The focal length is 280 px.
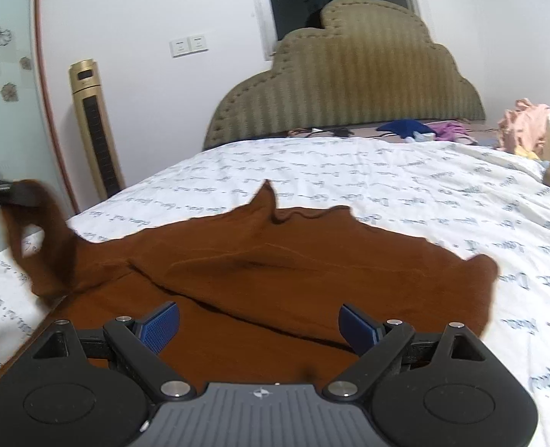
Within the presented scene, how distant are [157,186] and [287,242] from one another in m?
0.375

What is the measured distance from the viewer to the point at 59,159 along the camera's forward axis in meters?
1.058

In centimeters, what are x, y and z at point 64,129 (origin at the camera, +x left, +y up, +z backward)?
(99.7, 47.2, -103.4)

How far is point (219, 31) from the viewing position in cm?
112.6

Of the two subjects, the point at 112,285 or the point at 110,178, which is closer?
the point at 112,285

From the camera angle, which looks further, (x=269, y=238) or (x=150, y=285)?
(x=269, y=238)

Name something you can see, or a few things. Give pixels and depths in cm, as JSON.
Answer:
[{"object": "brown garment", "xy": [282, 274], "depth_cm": 28.3}, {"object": "padded olive headboard", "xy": [347, 79], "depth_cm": 133.9}, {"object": "white printed bed sheet", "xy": [377, 174], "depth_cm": 53.8}, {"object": "gold tower fan", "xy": [96, 132], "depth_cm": 92.9}]

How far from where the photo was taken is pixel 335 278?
26.9 cm

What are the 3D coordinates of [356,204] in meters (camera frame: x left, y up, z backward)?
(-0.127, 0.031, -0.429)

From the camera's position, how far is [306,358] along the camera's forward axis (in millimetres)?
187

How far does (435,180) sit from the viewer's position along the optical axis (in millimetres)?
483

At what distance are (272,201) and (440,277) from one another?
0.793 ft

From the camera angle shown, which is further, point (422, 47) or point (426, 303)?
point (422, 47)

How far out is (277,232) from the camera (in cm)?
36.7

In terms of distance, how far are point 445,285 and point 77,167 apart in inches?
57.98

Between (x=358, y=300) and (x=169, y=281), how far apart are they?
192 mm

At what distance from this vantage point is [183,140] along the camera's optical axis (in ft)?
4.205

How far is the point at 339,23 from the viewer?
1207 millimetres
